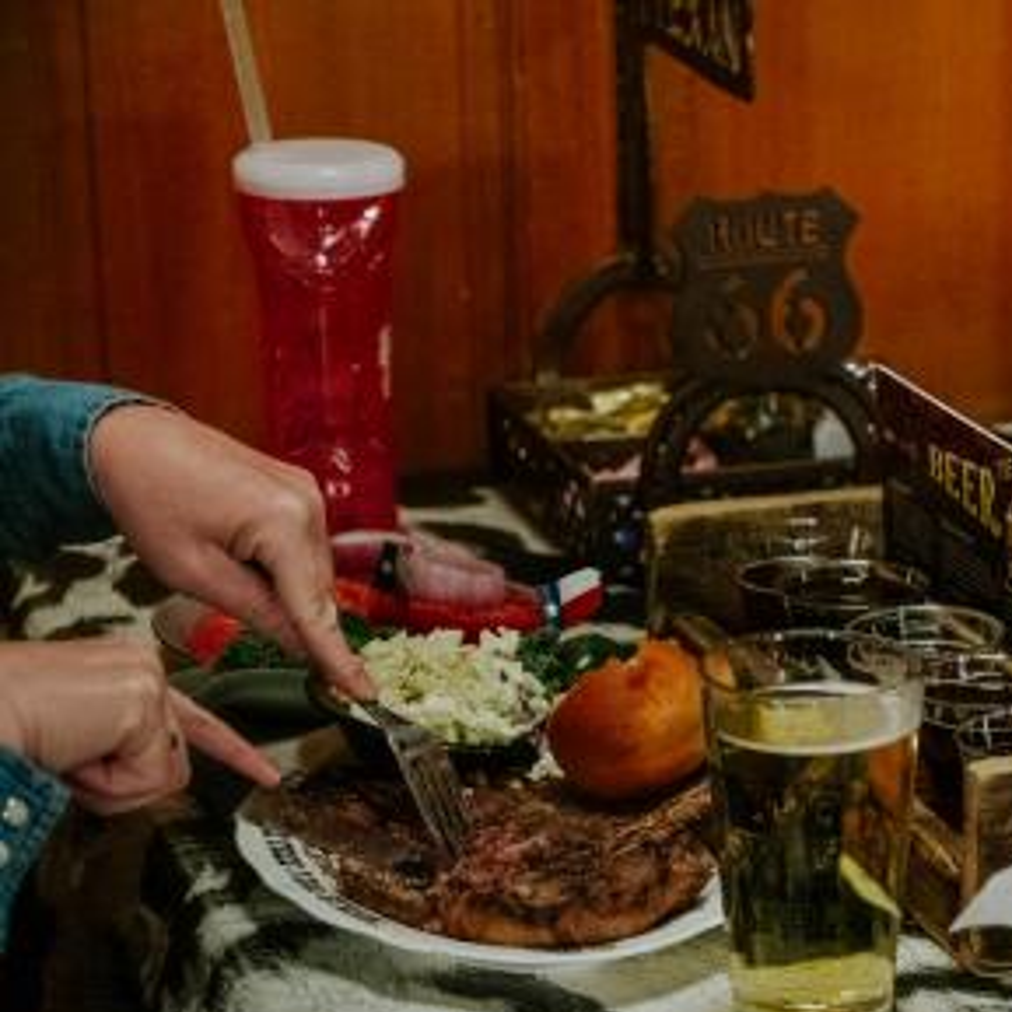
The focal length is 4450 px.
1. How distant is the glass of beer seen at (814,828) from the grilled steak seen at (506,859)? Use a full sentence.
The distance from the grilled steak seen at (506,859) to the glass of beer seen at (814,828) is 7 in.
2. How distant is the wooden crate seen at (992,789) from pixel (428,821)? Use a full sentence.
The distance from pixel (428,821) to the wooden crate seen at (992,789) is 10 in.
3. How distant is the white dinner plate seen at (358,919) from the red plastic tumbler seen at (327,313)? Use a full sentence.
The distance from the red plastic tumbler seen at (327,313) to the white dinner plate seen at (358,919) is 24 in.
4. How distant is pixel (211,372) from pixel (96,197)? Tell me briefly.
The distance from pixel (96,197) to pixel (211,372) is 5 in.
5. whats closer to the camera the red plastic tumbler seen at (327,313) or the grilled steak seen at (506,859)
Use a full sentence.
Of the two, the red plastic tumbler seen at (327,313) and the grilled steak seen at (506,859), the one nearest the camera is the grilled steak.
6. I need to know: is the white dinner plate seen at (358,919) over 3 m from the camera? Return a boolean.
false
